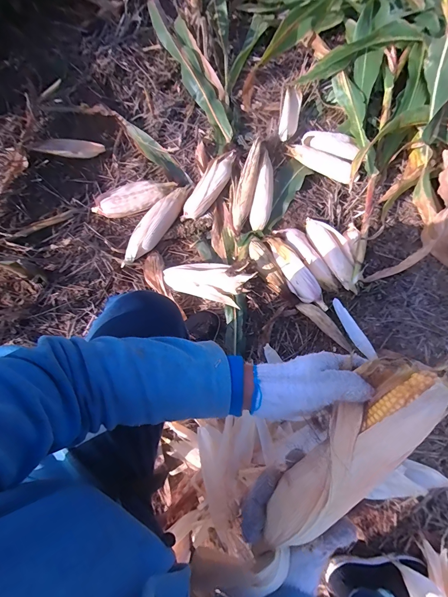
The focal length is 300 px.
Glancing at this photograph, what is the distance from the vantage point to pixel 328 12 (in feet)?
3.58

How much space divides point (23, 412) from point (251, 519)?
0.27 metres

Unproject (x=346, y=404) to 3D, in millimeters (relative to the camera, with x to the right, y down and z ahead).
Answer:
(125, 108, 302)

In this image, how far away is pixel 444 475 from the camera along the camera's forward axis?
2.356ft

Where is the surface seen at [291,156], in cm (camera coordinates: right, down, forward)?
(21.8, -45.8, 95.8)

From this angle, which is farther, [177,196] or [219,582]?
[177,196]

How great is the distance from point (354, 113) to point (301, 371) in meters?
0.99

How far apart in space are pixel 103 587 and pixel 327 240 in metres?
0.85

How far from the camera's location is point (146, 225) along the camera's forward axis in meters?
0.86

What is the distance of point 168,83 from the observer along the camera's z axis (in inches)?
42.61

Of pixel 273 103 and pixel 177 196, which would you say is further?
pixel 273 103

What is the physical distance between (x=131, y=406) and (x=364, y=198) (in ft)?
3.08

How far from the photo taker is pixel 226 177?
0.91m

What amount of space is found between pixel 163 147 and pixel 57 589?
106.9cm

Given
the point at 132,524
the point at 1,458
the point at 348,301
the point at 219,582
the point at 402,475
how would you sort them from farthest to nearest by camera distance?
the point at 348,301, the point at 402,475, the point at 219,582, the point at 132,524, the point at 1,458

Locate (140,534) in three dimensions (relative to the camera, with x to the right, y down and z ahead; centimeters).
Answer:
(-7.8, 21.9, 27.6)

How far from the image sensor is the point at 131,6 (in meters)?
1.06

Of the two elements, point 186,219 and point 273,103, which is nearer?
point 186,219

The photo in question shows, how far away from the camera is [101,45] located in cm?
104.8

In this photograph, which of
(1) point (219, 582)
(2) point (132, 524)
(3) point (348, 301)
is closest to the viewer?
(2) point (132, 524)

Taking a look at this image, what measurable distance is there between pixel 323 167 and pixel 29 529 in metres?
1.06

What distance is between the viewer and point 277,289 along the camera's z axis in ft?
2.79

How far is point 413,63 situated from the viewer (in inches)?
37.48
